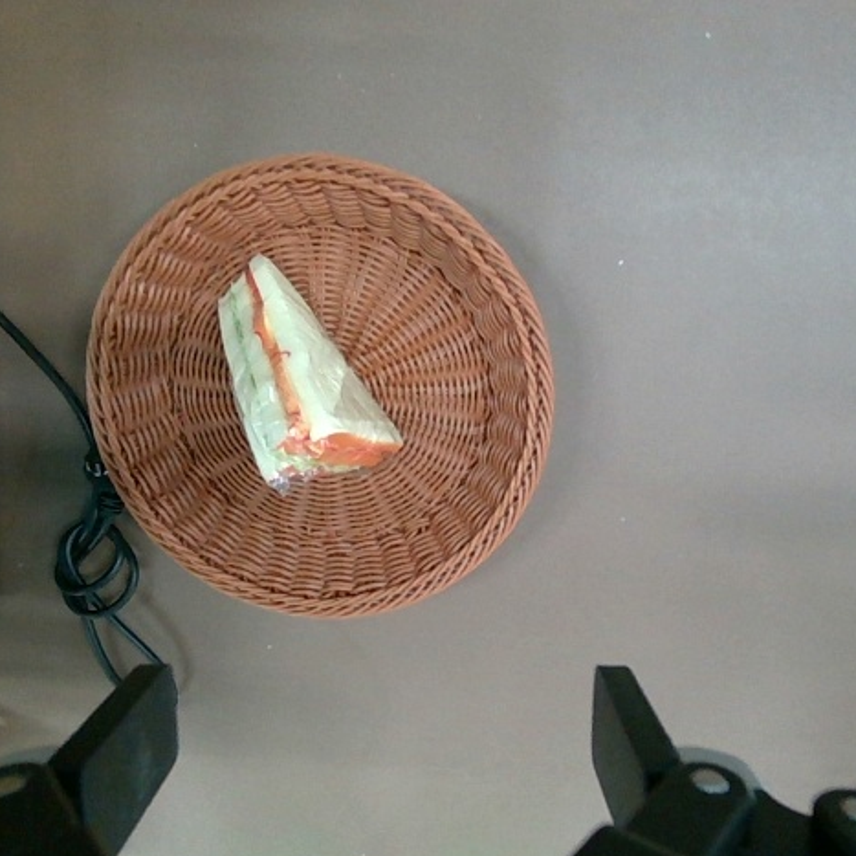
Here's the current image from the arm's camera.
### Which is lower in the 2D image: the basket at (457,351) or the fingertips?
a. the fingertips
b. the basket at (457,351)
a

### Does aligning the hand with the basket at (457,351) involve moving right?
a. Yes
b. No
a

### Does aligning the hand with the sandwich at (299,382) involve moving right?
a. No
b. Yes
a

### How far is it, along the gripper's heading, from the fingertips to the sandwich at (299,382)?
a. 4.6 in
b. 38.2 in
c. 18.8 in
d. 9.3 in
d

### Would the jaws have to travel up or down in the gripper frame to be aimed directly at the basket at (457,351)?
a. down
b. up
b

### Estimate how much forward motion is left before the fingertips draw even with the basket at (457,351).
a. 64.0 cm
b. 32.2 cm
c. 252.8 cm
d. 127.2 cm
b

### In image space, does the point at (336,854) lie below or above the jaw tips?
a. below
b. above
a

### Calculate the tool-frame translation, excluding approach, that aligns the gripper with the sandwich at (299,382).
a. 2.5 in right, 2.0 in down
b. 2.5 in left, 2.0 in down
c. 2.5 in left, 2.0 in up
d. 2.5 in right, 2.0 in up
c

